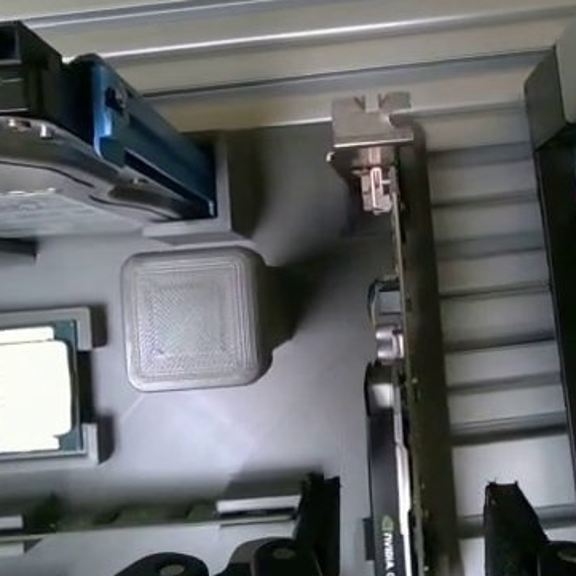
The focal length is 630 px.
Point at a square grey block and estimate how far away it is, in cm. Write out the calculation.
Location: (193, 318)
Edges: (123, 323), (268, 314)
Size in the image = sqrt((268 - 123)^2 + (323 - 314)^2) = 145 px
Real size: about 2.9 cm
Depth = focal length * real size / size in the image = 630 * 2.9 / 145 = 12.6 cm
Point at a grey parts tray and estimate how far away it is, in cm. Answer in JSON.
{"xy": [251, 445], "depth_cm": 26.4}
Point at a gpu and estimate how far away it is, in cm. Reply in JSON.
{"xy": [402, 398], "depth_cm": 19.0}
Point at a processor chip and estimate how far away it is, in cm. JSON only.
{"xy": [18, 385], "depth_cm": 25.0}
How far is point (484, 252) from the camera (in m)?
0.273
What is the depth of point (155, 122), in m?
0.175
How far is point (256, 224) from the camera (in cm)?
26.9
